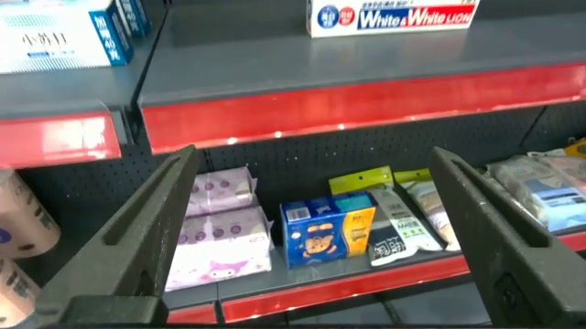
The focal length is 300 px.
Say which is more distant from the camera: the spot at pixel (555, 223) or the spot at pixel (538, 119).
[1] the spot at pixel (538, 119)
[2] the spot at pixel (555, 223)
1
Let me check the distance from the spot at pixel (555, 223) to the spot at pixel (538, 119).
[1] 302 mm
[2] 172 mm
1
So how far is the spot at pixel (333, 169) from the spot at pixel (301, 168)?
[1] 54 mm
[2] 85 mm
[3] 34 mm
2
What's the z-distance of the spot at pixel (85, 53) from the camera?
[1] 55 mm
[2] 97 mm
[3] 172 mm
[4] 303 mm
4
